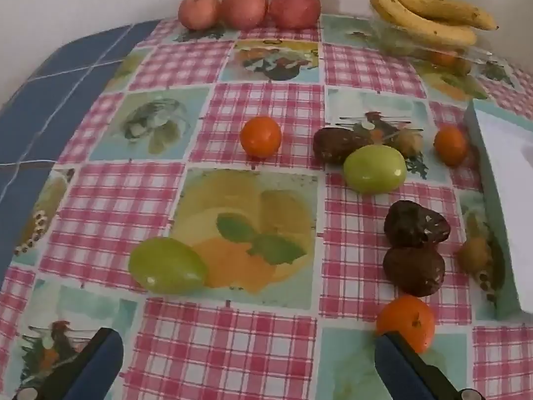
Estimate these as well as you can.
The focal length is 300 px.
Prompt: If you flipped this picture across its horizontal axis, on which side of the small orange at (261, 135) would the green fruit at (162, 265) be: left or right?
Response: left

Prompt: Which way, leftward or rightward in the camera's view, must the green fruit at (162, 265) be slid to knock into the small orange at (261, 135)?
Response: rightward

